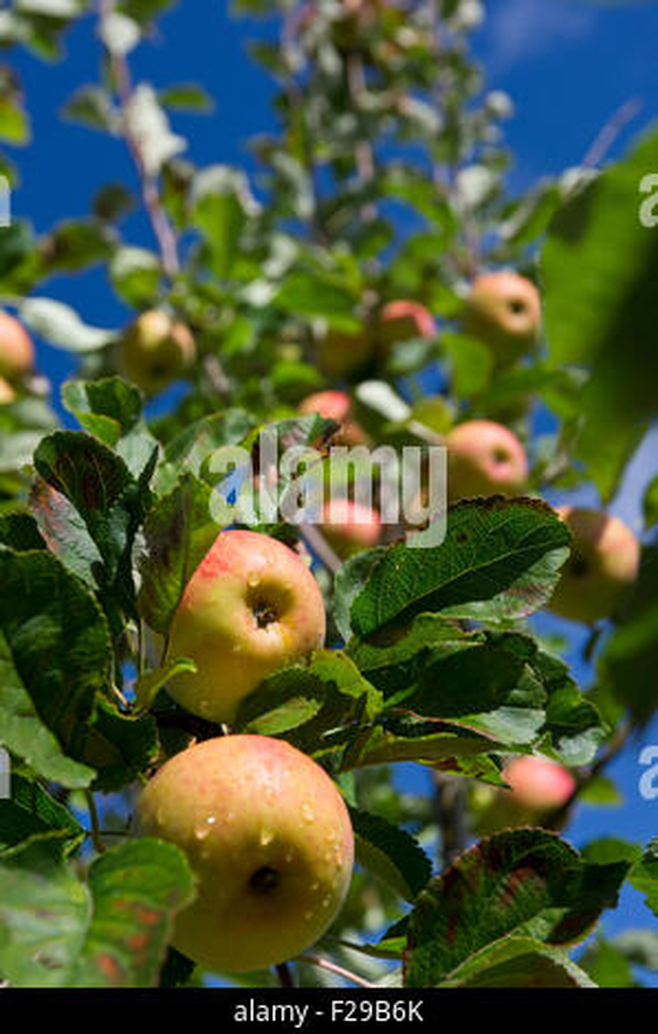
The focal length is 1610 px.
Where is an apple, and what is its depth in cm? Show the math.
Position in the image: (251, 848)
Edges: (225, 738), (278, 962)
Apparent span = √((278 - 225)² + (962 - 738)²) = 230 px
True span ≈ 7.0 cm
Distance = focal length × true span / apparent span = 1610 × 7.0 / 230 = 49.0 cm
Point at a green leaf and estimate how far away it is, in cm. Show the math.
Position in the image: (507, 903)
Edges: (408, 940), (626, 863)
Apparent span = √((626 - 408)² + (940 - 863)²) = 231 px
True span ≈ 7.3 cm
Distance = focal length × true span / apparent span = 1610 × 7.3 / 231 = 50.9 cm
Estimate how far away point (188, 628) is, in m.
0.545
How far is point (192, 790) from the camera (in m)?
0.490
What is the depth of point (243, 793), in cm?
48.8
